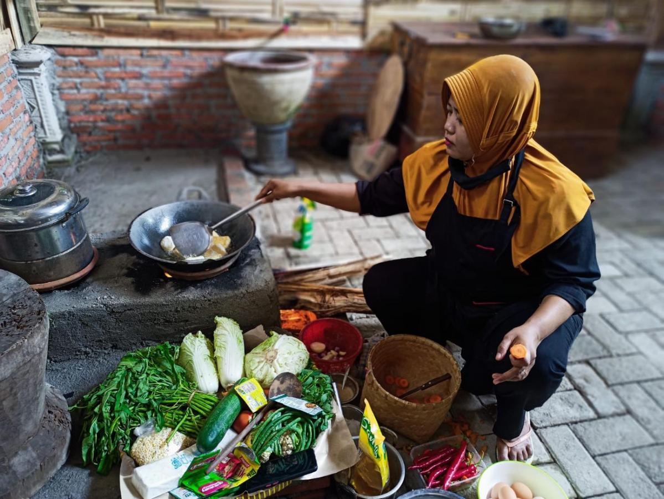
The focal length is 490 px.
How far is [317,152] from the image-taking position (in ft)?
18.9

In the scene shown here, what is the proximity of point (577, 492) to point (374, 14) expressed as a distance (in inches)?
187

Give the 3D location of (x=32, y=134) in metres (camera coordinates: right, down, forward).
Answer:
(-1.77, -0.68, 2.89)

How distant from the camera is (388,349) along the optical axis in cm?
260

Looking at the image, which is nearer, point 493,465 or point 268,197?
point 493,465

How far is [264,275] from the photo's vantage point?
272 centimetres

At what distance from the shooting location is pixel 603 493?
7.63 feet

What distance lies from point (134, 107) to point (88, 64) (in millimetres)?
553

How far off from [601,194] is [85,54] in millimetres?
5369

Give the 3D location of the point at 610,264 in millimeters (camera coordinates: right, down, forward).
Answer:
(2338, 123, 4117)

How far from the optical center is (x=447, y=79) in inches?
82.4

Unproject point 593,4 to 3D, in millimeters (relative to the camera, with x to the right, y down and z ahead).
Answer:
(3131, -2929, 5852)

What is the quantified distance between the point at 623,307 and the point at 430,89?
8.43 ft

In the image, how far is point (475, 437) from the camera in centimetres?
251

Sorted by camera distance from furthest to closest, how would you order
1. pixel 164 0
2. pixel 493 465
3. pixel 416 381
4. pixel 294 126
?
pixel 294 126 → pixel 164 0 → pixel 416 381 → pixel 493 465

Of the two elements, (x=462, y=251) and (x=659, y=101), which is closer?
(x=462, y=251)

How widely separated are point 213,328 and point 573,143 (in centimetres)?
457

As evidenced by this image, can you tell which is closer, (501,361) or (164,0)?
(501,361)

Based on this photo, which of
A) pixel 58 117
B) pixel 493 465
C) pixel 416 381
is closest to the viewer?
pixel 493 465

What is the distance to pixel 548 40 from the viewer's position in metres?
4.86

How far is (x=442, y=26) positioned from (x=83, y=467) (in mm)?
5111

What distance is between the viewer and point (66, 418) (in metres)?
2.23

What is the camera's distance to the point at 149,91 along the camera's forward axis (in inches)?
194
